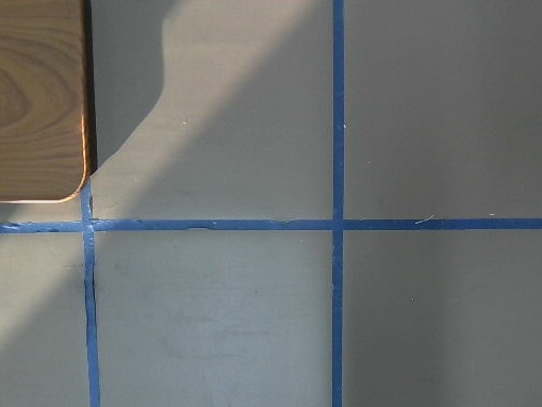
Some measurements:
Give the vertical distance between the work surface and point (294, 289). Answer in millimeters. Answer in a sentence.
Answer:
Its height is 0 mm.
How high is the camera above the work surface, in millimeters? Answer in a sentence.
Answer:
It's 470 mm up.
